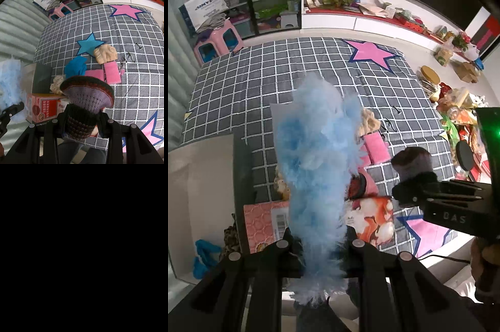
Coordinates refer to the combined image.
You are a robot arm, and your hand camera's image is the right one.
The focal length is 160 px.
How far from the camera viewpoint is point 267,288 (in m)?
0.044

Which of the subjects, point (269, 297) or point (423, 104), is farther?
point (423, 104)

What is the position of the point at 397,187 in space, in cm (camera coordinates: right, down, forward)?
(7.6, 2.4, 17.4)

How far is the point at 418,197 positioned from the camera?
141 mm

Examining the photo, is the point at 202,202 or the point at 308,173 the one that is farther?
the point at 202,202

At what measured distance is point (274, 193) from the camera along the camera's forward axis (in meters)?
0.300

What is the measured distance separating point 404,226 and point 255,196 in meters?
0.340

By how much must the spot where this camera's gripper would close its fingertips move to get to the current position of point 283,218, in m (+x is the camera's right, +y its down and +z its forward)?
(-0.042, 0.017, 0.030)

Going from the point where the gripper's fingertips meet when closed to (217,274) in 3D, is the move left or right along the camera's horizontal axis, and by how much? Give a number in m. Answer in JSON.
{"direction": "left", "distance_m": 0.041}

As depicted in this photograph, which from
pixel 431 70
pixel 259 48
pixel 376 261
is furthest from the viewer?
pixel 431 70

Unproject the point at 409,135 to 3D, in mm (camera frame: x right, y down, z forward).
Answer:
(205, -85, 386)

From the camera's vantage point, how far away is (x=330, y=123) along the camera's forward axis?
0.275 feet

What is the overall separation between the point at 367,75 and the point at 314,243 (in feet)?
1.561

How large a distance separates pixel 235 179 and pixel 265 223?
4.12 inches

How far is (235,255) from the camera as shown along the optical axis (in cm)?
6.0

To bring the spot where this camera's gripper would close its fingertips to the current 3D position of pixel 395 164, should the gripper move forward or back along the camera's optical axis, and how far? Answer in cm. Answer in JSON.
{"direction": "forward", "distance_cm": 4.9}

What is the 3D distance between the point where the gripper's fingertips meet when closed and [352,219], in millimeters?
138

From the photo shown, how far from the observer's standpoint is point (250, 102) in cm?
33.9

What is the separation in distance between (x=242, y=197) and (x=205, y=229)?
167 millimetres

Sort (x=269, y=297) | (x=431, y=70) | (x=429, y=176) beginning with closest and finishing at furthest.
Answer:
(x=269, y=297)
(x=429, y=176)
(x=431, y=70)

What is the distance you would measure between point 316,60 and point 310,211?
0.482 metres

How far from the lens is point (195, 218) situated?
245 millimetres

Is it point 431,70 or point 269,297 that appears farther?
point 431,70

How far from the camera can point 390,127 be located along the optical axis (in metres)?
0.379

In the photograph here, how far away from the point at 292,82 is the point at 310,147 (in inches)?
14.76

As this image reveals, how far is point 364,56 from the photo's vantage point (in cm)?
43.9

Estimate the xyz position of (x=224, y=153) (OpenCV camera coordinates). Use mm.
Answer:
(-236, -31, 279)
